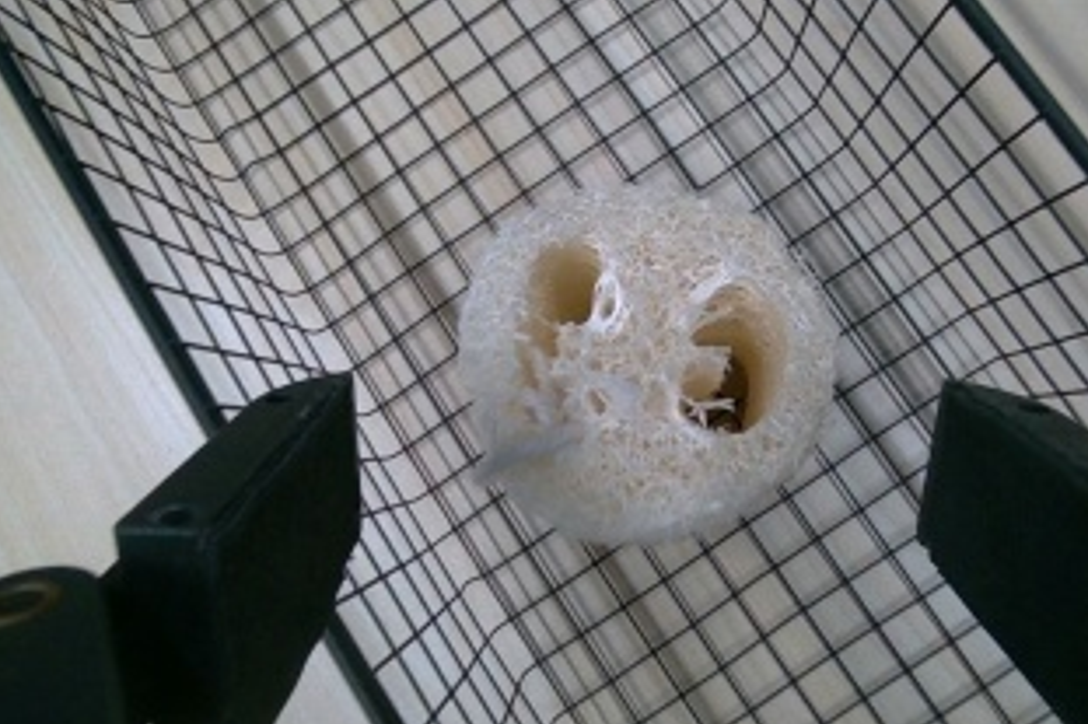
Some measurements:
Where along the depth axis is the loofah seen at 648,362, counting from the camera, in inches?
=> The camera is 4.7in from the loofah seen at 648,362.
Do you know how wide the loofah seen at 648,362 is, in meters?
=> About 0.059m across.
